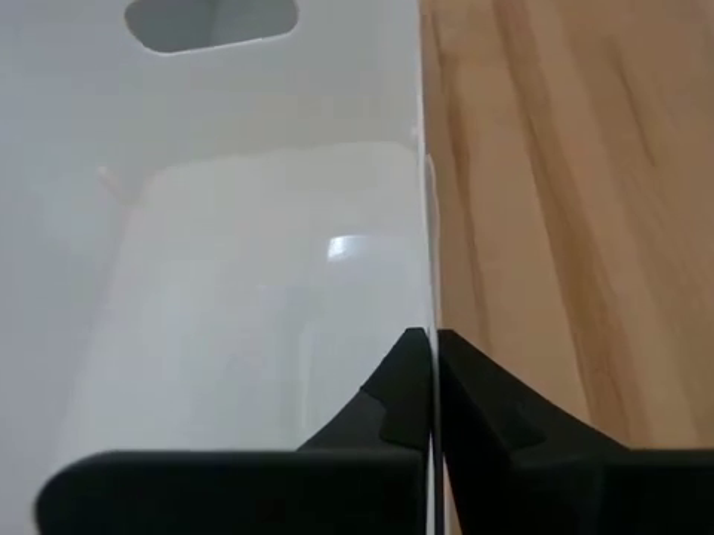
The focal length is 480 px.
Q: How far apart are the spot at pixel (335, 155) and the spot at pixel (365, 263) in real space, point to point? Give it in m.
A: 0.073 metres.
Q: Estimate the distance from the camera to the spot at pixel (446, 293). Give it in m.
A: 0.283 metres.
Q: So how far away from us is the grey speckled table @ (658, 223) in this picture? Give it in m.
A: No grey speckled table in view.
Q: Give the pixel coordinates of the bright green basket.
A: Not in frame.
